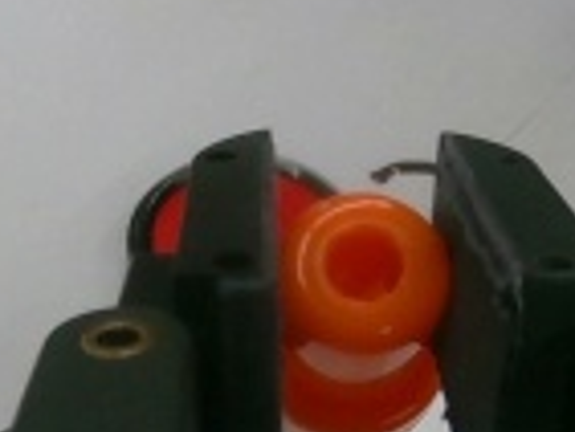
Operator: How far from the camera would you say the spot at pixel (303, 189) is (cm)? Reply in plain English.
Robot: The spot at pixel (303, 189) sits about 26.9 cm away.
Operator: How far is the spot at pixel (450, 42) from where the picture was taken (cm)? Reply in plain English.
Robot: I'd say 35.0 cm.
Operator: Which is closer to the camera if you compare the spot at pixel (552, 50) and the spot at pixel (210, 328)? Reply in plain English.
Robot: The spot at pixel (210, 328), by the look of it.
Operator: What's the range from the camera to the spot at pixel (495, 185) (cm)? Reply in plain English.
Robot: 10.1 cm.
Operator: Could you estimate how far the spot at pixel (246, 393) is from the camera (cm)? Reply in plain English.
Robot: It's about 8.3 cm away.
